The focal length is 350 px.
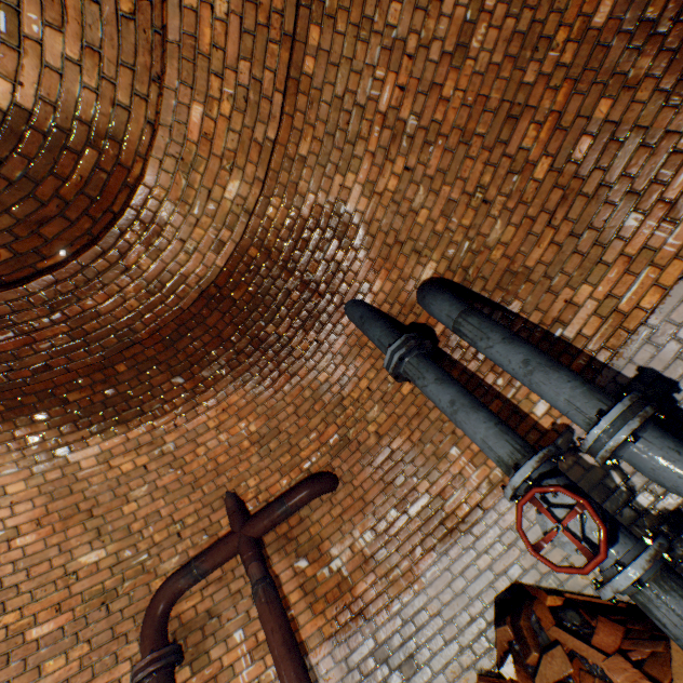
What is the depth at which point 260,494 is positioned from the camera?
12.0 feet

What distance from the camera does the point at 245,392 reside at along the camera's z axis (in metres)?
3.73

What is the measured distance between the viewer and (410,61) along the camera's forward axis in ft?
8.90

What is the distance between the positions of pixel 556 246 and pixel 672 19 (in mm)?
1405

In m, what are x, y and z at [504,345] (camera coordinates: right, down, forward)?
(1.13, 0.03, 2.40)

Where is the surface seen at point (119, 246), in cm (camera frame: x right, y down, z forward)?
(-169, -72, 264)

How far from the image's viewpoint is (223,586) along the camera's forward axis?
129 inches

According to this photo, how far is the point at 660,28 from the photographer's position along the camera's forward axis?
2.15 meters

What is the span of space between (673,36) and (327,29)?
87.9 inches

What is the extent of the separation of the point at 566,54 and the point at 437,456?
3316 mm

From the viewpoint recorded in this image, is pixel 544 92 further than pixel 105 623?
No

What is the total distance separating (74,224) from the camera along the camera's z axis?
2.48 meters

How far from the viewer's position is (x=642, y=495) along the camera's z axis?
235 centimetres

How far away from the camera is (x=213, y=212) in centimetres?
284

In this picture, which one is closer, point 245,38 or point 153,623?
point 245,38

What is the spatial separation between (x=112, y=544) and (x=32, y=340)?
79.6 inches

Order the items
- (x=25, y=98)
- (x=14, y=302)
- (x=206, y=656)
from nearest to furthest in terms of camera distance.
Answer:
1. (x=25, y=98)
2. (x=14, y=302)
3. (x=206, y=656)

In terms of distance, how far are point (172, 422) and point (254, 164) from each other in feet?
8.53

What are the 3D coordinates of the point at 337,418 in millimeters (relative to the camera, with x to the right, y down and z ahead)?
(-40, 837, 3752)

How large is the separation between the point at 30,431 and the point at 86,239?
1.84 meters

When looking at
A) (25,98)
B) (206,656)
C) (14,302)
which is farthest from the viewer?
(206,656)

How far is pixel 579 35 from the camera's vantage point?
2.37 metres

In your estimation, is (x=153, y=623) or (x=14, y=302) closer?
(x=14, y=302)
